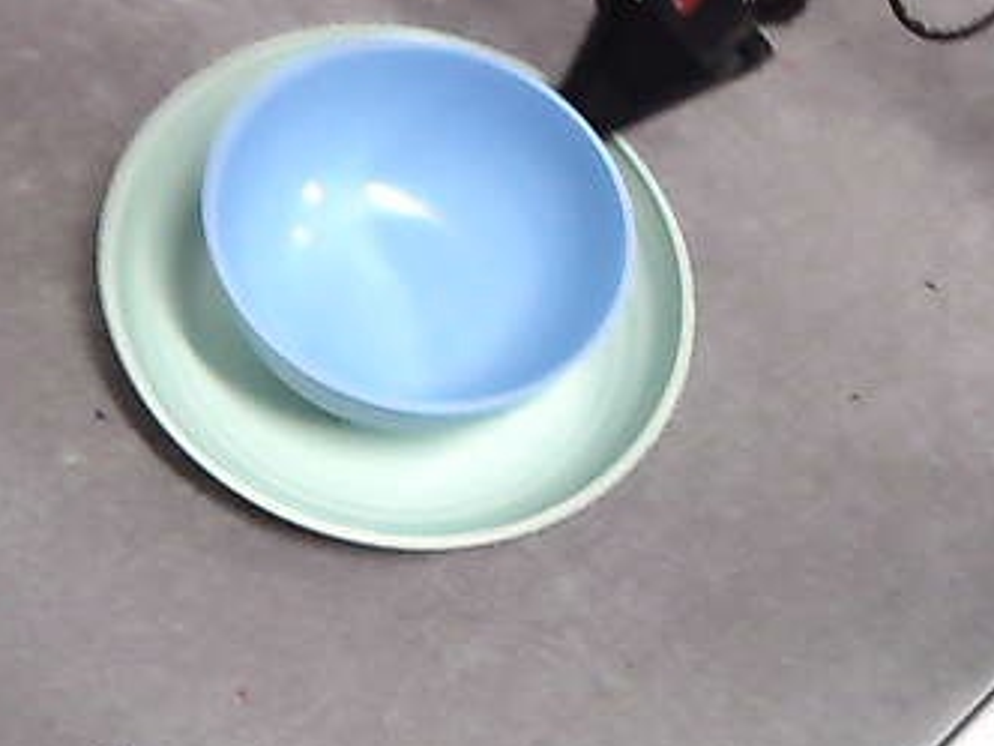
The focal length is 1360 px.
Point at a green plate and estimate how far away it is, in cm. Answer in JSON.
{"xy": [465, 483], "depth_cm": 45.3}
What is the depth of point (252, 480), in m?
0.43
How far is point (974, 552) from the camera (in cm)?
49.0
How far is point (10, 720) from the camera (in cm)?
38.6
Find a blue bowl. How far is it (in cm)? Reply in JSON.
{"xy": [420, 235], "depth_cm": 50.3}
